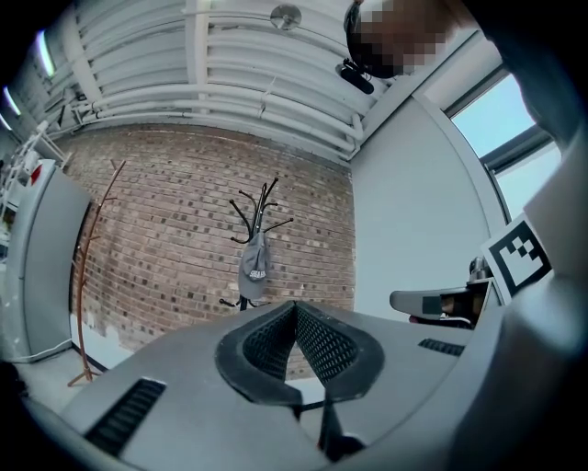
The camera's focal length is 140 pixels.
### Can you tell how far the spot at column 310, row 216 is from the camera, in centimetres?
123.1 centimetres

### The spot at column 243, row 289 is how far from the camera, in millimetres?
544 millimetres

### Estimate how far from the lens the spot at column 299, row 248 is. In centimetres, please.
112.0 centimetres

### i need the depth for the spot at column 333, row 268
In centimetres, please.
117.6 centimetres

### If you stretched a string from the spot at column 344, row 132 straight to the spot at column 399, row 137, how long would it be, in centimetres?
55.9 centimetres

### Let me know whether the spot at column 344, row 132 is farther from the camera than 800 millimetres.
Yes

